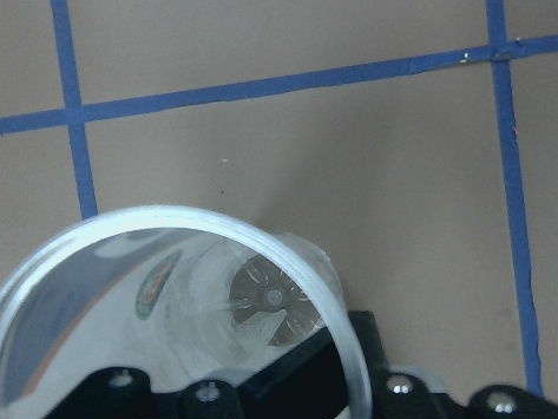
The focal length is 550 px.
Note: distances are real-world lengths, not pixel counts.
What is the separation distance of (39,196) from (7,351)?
173mm

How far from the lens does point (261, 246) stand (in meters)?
0.182

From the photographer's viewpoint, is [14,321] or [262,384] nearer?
[262,384]

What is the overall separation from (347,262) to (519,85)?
13.9cm

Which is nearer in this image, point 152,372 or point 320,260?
point 152,372

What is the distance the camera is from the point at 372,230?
12.36 inches

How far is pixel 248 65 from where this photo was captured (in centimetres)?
31.6

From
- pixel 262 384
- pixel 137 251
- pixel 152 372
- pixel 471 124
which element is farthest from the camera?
pixel 471 124

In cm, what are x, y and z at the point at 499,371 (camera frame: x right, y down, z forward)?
(12.7, 9.3, 31.1)

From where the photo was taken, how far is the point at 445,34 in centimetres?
30.8

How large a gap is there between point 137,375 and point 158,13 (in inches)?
9.86

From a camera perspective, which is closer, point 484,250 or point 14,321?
point 14,321

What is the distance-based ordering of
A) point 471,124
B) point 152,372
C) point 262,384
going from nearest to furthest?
point 262,384 < point 152,372 < point 471,124

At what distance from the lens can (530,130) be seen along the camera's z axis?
1.004 feet

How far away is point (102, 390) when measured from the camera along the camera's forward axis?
0.369 ft

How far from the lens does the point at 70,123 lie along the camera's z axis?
324 mm

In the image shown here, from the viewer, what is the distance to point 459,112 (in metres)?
0.309

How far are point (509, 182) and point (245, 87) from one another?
159mm

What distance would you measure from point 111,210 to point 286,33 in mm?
143

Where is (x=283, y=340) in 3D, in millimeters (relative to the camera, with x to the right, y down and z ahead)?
(2, 68, 286)

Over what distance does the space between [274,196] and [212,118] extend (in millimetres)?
57

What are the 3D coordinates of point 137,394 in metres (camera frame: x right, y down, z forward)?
(-0.029, 0.037, 0.112)

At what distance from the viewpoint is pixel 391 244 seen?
1.028ft
